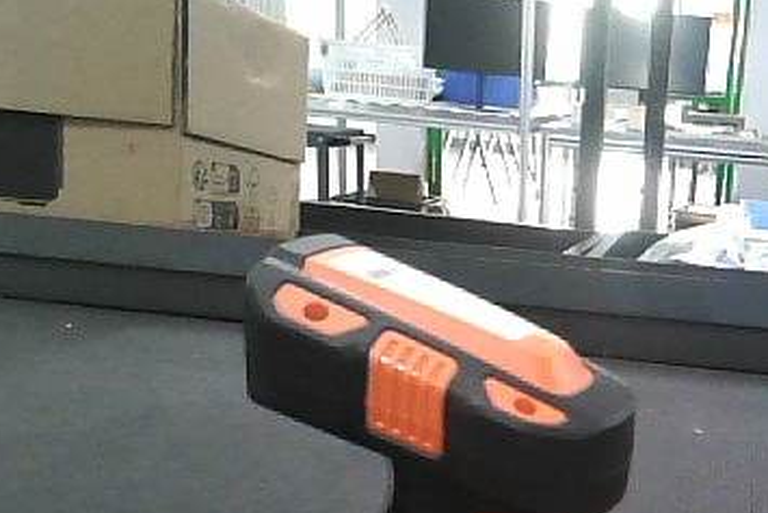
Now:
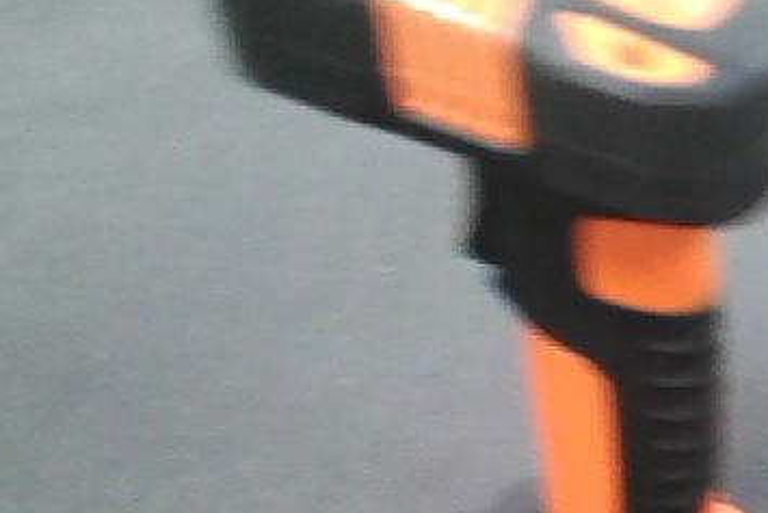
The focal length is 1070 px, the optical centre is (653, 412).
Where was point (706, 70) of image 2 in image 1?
[572, 419]
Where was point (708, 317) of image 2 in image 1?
out of view
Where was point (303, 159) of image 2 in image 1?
[212, 498]
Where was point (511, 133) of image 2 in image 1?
[432, 439]
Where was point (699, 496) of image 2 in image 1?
out of view
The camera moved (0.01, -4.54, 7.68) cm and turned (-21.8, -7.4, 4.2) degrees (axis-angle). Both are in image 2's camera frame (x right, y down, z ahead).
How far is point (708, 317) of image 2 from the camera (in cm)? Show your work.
In image 1: out of view, so can't triangulate
Depth: about 22.9 cm
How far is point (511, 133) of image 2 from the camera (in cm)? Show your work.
In image 1: (432, 439)
Lens distortion: small
With the camera's turn undone = (432, 439) rotated by (21.8, 7.4, -4.2) degrees = (552, 31)
Disparity in y = 31 - 133 = -102 px
Pixels from centre = 31 - 412 = -381 px
Depth = (focal length * move down - pixels from centre * move ahead) / disparity = (1070 * (-4.54) - (-381) * 7.68) / (-102) = (-4857.8 - (-2926.08)) / (-102) = -1931.72 / (-102) = 18.9 cm
